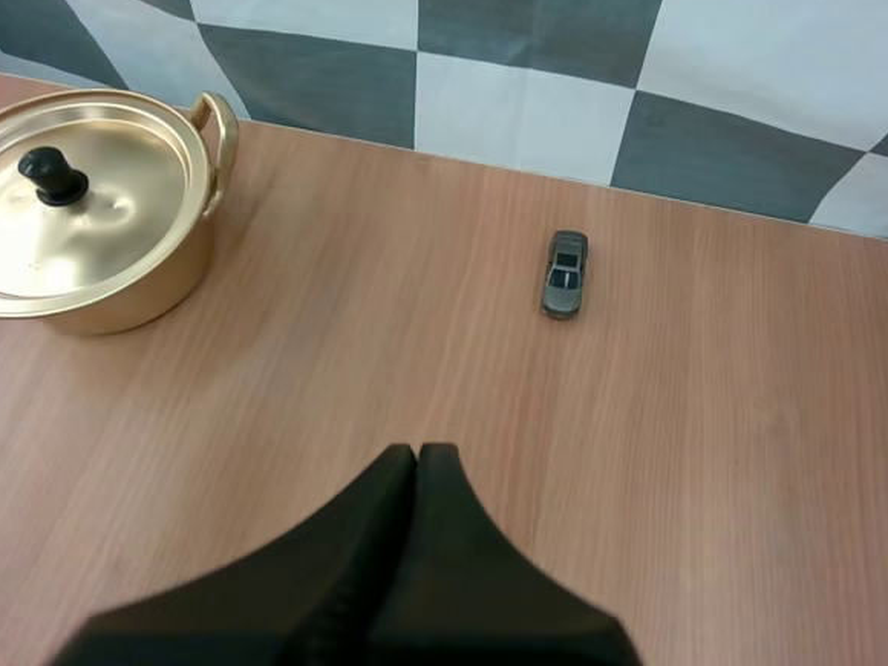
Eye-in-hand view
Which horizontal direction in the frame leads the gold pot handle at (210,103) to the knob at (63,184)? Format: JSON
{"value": "left"}

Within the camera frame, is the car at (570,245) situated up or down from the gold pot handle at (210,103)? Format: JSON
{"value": "down"}

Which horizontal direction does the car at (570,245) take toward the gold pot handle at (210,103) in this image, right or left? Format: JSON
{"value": "left"}

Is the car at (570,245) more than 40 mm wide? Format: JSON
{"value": false}

